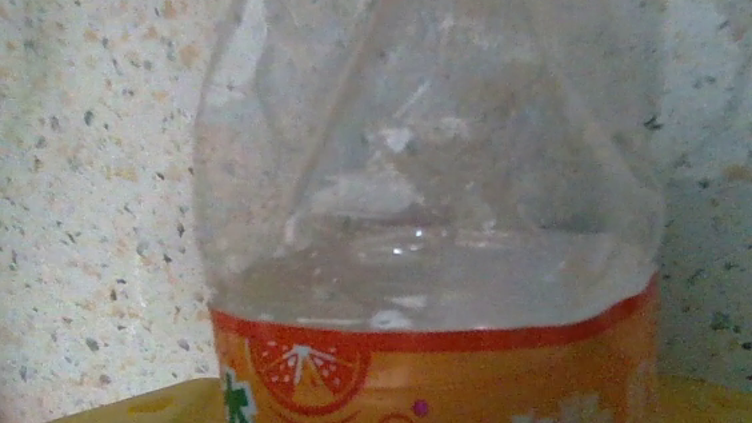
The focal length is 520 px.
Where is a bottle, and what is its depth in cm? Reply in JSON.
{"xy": [428, 194], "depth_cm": 8.6}
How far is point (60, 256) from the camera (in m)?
0.125
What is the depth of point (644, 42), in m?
0.082
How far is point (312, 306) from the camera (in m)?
0.063
